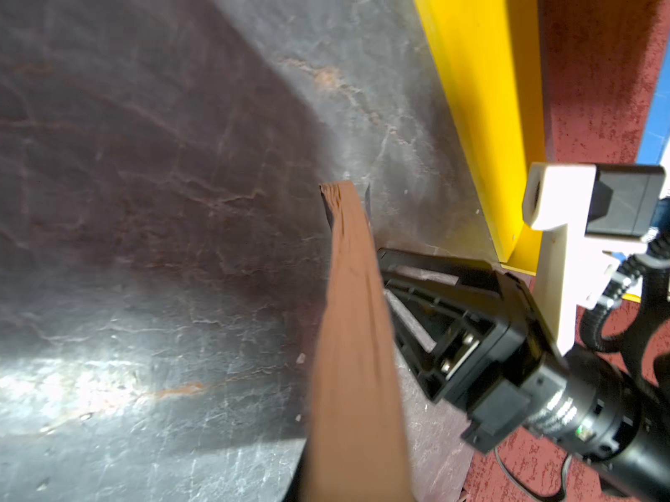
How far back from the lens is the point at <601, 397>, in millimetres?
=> 145 millimetres
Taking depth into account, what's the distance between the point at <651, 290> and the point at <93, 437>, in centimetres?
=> 28.1 centimetres
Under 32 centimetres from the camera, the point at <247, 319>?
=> Yes
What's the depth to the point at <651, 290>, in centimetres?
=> 15.0 centimetres
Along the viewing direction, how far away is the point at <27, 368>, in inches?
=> 4.0 inches
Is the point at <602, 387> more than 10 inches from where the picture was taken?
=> No
